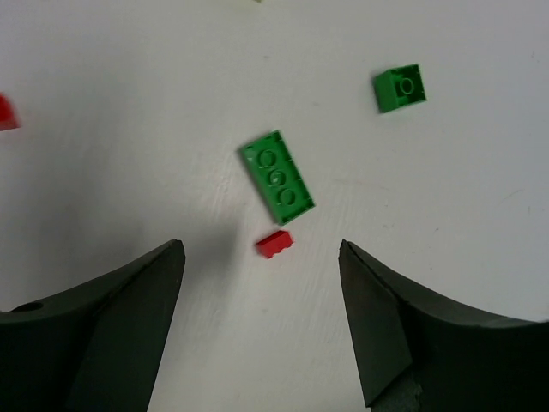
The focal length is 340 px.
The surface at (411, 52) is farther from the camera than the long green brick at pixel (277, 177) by 2 inches.
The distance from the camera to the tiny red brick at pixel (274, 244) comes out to 10 inches.
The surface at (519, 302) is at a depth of 14 inches.
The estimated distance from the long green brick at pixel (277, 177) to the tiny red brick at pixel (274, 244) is 2 inches.
